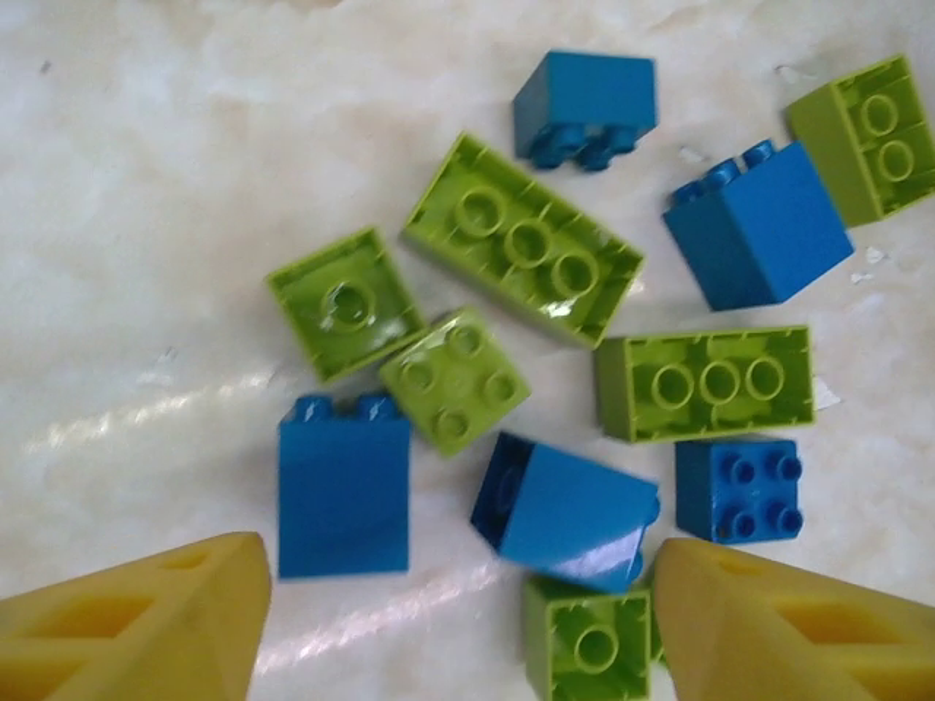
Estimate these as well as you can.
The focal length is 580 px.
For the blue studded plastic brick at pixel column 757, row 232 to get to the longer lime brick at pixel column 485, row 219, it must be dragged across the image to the left.
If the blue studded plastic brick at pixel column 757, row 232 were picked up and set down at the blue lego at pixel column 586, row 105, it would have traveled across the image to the left.
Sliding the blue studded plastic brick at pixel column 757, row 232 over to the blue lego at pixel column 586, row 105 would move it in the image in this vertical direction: up.
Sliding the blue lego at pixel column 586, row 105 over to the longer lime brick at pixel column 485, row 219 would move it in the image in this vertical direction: down.
